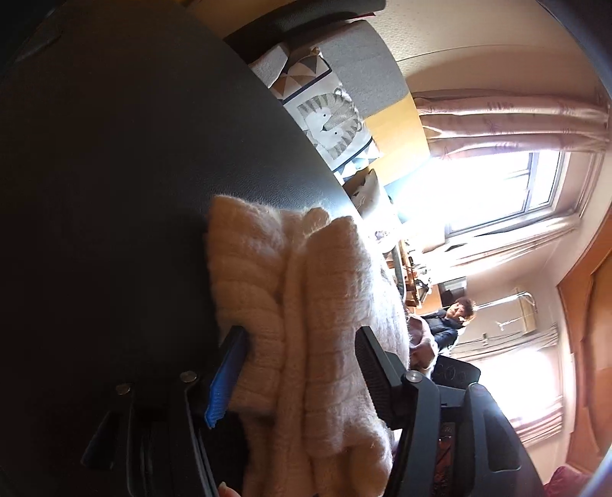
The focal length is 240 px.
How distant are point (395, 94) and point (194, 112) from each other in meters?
0.925

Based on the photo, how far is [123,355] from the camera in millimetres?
72

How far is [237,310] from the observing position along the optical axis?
0.389ft

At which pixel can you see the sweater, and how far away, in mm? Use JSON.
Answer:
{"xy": [298, 306], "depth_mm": 128}

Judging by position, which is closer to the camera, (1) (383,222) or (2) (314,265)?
(2) (314,265)

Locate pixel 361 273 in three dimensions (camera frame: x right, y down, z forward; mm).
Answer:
(35, 4, 135)

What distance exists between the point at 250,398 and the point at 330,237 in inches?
3.94

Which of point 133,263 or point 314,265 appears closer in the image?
point 133,263

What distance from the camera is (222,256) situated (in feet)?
0.407

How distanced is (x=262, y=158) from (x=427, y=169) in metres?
1.138

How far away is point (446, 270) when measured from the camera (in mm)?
1911

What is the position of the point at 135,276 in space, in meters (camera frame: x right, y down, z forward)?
(-0.076, 0.004, 0.088)

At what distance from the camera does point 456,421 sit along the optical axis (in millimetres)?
62

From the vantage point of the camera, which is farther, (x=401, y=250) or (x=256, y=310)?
(x=401, y=250)

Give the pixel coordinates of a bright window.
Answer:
(477, 190)

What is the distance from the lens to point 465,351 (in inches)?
101.40

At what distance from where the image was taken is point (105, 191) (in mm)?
79

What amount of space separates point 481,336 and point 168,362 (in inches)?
144.80

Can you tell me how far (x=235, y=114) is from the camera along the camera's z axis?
0.193 m
